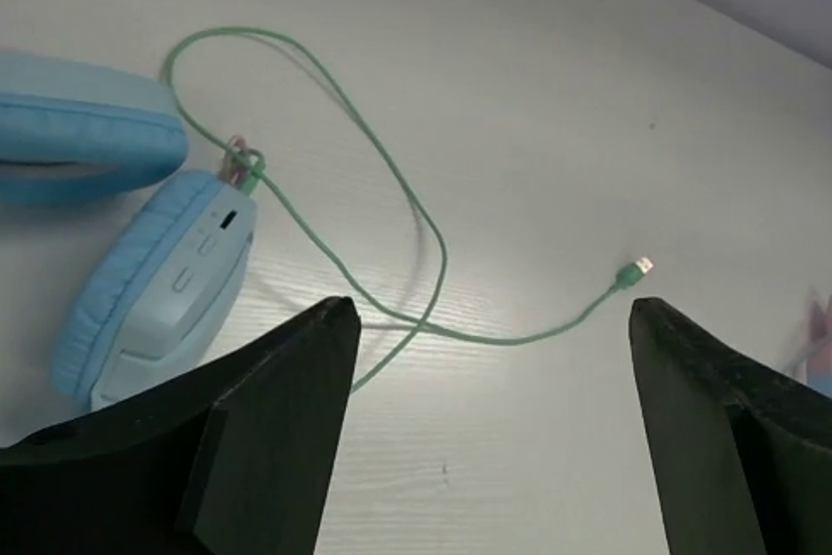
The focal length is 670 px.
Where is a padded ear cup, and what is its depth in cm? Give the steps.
Pixel: (113, 286)
Edges: (57, 387), (195, 170)
Size in pixels = √((195 − 57)² + (387 − 170)²) = 257 px
Real size ≈ 11.1 cm
Distance from the camera = focal length × real size ÷ size in pixels = 670 × 11.1 ÷ 257 = 28.9 cm
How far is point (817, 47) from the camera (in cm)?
85.6
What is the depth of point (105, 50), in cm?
39.1
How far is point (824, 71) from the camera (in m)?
0.883
